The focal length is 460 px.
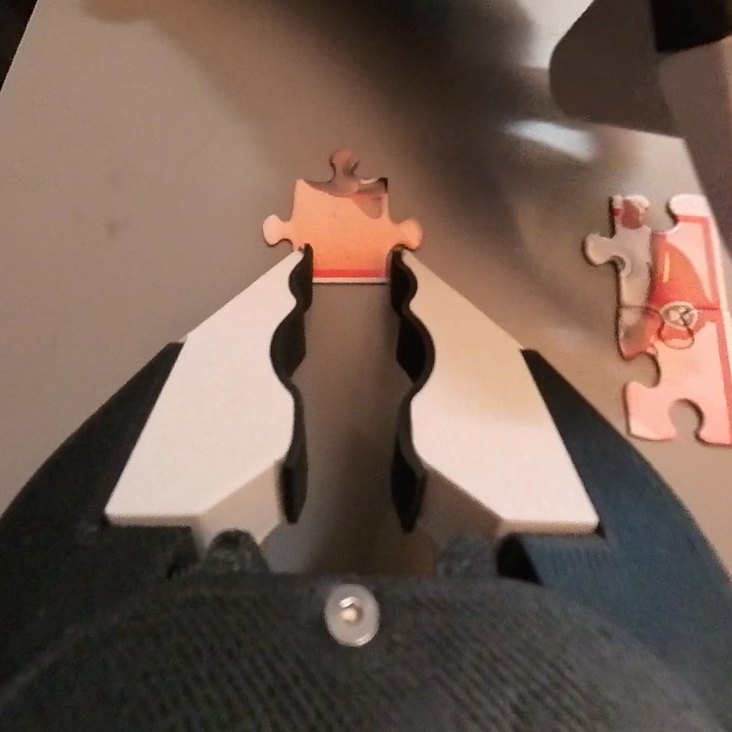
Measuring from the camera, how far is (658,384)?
148mm

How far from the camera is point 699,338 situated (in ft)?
0.488

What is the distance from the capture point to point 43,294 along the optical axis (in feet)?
0.505

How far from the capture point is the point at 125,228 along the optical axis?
0.511 ft

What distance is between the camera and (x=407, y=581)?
0.058 meters

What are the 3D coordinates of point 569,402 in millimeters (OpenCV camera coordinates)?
(35, 5, 84)

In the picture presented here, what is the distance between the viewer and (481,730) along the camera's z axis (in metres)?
0.049

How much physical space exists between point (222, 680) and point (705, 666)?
51mm

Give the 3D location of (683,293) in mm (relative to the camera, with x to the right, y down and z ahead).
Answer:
(102, -26, 151)

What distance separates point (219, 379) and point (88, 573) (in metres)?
0.034

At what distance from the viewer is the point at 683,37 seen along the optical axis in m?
0.076

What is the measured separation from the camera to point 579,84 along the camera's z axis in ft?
0.367

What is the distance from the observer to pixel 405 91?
6.25 inches

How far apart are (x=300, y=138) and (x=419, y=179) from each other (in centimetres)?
4.7

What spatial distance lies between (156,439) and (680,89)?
0.116m

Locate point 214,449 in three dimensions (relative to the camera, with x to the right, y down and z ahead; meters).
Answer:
(-0.024, 0.012, 0.075)
